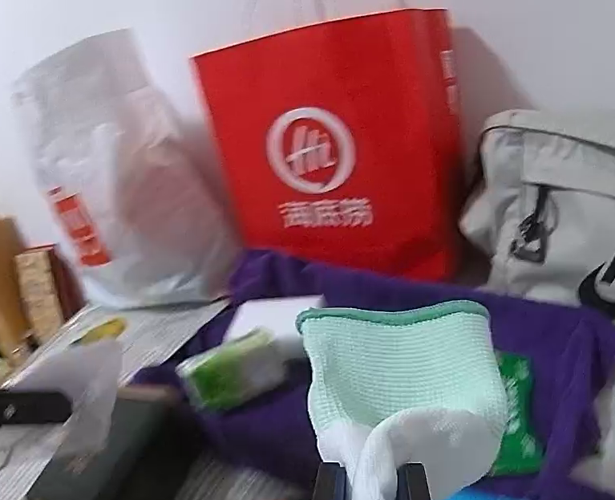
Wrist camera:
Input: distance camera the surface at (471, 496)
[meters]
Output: 0.208 m
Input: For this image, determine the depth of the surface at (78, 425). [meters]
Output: 0.237 m
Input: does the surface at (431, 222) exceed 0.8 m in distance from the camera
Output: no
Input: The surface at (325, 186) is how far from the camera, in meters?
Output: 0.473 m
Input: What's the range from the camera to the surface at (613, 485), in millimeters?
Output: 237 mm
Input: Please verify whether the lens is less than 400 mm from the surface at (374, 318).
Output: yes
